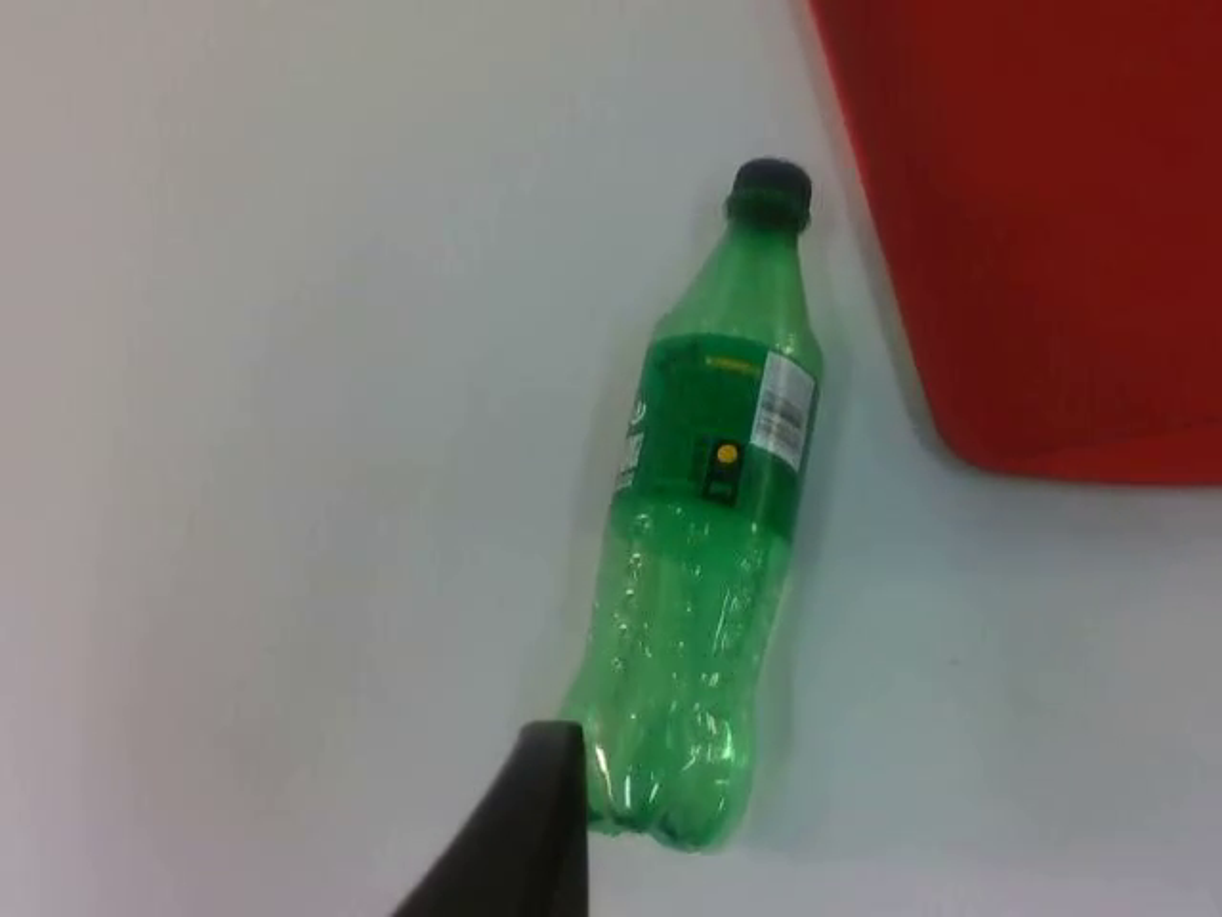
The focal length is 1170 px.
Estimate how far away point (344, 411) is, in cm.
43.4
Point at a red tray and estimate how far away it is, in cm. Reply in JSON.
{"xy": [1037, 138], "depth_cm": 46.9}
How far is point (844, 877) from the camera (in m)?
0.367
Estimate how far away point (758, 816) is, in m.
0.375
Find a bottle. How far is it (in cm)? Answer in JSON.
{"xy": [694, 564], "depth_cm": 35.4}
